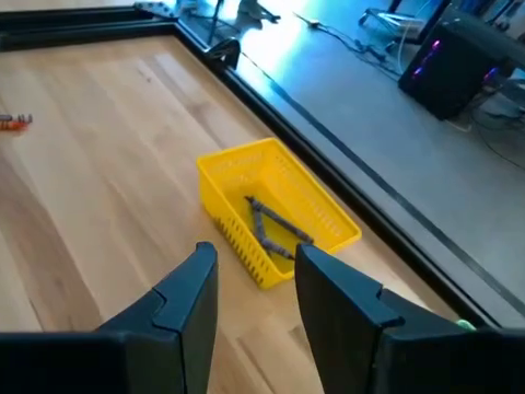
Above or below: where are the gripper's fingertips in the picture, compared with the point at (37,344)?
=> above
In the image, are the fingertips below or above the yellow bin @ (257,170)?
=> below
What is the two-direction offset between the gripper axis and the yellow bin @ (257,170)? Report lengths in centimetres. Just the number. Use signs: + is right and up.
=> (2.4, -6.6)
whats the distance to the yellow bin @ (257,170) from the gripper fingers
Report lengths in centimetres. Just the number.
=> 32.8
